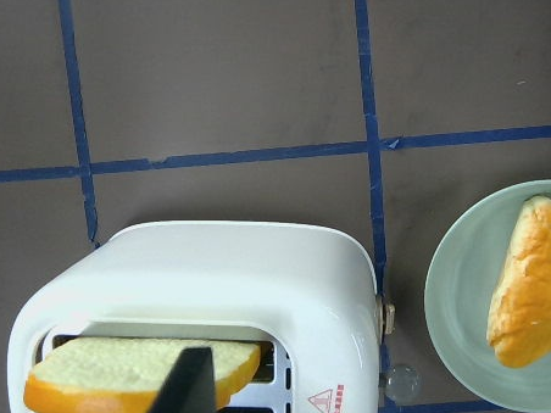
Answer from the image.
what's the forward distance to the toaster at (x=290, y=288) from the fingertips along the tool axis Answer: 178 millimetres
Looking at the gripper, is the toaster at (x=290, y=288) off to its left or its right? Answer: Left
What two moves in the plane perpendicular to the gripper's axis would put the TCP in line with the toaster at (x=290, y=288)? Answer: 43 millimetres to the left and 41 millimetres down
